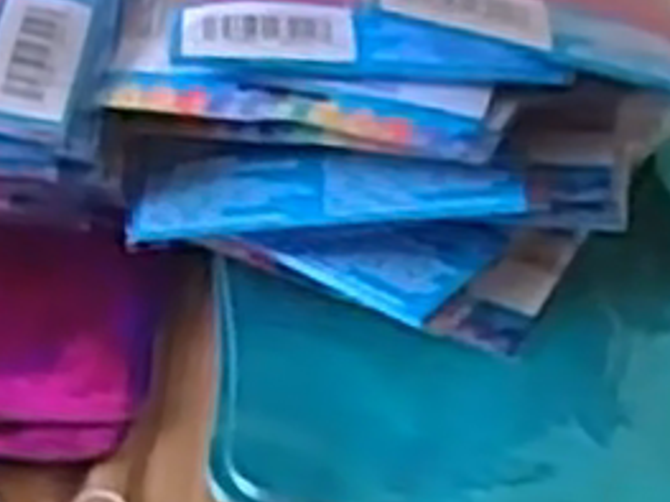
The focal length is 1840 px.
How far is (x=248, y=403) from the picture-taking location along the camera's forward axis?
526 millimetres

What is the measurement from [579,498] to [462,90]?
0.125 meters

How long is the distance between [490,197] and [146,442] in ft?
0.403

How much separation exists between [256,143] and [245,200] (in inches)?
0.67

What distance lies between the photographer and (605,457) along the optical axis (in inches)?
20.21

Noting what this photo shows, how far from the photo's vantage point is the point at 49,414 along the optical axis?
515 mm

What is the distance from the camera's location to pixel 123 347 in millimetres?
545

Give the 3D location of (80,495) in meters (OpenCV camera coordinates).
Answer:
(-0.070, 0.068, 0.503)

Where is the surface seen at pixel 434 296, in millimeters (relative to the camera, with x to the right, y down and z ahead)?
(29, 14, 544)

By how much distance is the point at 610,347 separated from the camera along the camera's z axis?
0.551 m

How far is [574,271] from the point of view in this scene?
578mm

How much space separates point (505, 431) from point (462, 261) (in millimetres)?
60

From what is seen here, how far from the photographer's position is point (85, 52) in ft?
1.811

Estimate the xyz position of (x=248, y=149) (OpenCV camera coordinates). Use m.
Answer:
(-0.026, -0.031, 0.559)

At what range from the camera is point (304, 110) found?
1.745 feet

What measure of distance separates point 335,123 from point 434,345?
0.070m

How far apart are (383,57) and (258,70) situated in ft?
0.122

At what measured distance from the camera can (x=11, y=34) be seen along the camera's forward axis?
543 millimetres
